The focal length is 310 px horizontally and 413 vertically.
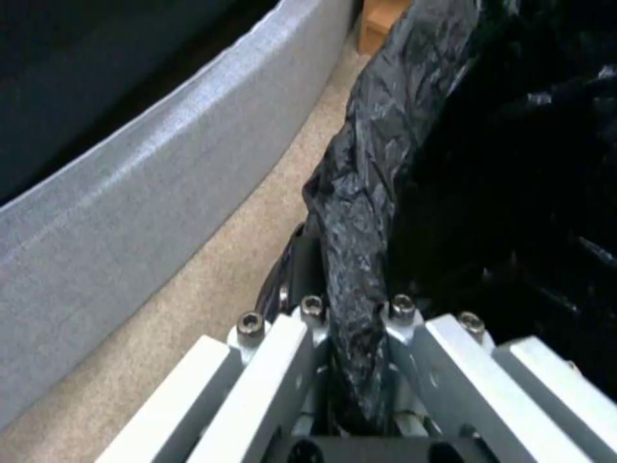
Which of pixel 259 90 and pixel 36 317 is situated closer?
pixel 36 317

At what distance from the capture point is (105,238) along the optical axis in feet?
1.144

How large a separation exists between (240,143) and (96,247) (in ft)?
0.697

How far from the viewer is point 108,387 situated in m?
0.395

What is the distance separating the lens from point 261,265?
0.488m

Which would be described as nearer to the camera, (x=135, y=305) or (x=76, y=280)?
(x=76, y=280)

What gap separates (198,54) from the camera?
399 millimetres

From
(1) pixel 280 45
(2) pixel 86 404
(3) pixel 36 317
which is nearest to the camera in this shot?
(3) pixel 36 317

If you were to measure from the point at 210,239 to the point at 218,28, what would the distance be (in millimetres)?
233

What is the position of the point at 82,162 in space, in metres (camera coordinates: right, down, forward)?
(-0.234, -0.054, 0.320)

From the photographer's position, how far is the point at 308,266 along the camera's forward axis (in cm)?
11.4

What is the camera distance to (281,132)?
0.552m

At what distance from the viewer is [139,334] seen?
1.407 feet

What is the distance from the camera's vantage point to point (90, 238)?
0.336 m

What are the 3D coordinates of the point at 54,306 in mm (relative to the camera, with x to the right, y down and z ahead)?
(-277, 62, 337)

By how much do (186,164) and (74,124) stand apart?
0.394 feet

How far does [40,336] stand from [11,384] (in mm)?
51

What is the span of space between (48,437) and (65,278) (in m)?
0.157

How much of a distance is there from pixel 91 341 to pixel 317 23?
19.81 inches

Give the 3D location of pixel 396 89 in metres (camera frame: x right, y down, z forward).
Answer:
(0.034, -0.041, 0.121)

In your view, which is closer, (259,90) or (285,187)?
(259,90)

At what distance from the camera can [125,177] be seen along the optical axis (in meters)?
0.338

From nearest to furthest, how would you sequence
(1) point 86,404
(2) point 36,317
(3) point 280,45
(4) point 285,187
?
(2) point 36,317 < (1) point 86,404 < (3) point 280,45 < (4) point 285,187
